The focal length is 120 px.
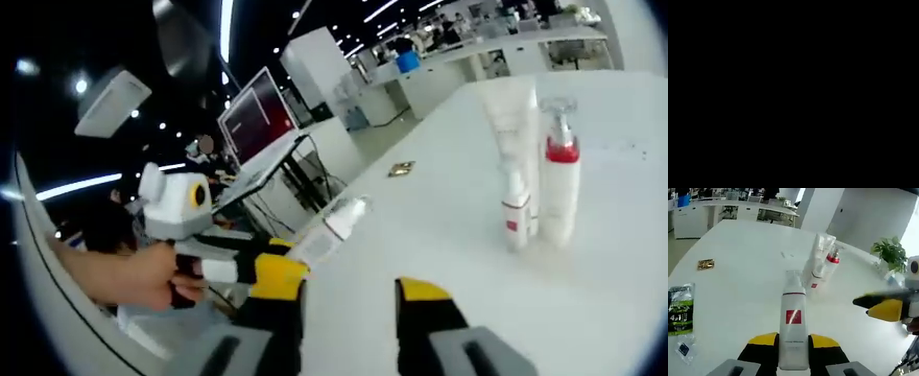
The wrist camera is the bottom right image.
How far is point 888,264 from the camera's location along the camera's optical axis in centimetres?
74.2

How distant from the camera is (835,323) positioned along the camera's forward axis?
0.309 meters

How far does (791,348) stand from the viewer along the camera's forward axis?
0.296 ft

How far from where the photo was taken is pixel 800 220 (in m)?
2.499

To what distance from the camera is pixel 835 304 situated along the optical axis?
37.1 cm

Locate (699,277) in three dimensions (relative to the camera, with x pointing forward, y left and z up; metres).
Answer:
(0.281, 0.288, 0.014)

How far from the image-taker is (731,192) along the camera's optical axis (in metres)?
2.707

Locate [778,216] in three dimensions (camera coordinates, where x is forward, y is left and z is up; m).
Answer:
(2.943, 0.428, 1.805)

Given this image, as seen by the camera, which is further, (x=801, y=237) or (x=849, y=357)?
(x=801, y=237)

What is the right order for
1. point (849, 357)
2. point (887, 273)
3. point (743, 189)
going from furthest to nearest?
point (743, 189) → point (887, 273) → point (849, 357)

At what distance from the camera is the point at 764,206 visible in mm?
2098

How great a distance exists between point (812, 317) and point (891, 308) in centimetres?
22.3

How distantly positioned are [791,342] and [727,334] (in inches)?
7.11

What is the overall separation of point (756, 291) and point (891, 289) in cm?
92.8

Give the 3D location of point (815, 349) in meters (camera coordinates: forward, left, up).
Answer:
(0.079, -0.016, -0.051)

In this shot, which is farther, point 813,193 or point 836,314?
point 813,193

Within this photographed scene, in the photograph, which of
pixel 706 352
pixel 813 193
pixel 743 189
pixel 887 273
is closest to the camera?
pixel 706 352

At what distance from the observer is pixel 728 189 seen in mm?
3365

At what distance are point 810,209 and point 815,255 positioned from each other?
2.483 m

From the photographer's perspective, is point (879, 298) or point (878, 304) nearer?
point (878, 304)

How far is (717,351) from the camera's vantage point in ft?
0.537

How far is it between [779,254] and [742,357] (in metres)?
0.489

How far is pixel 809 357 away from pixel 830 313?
26.4cm
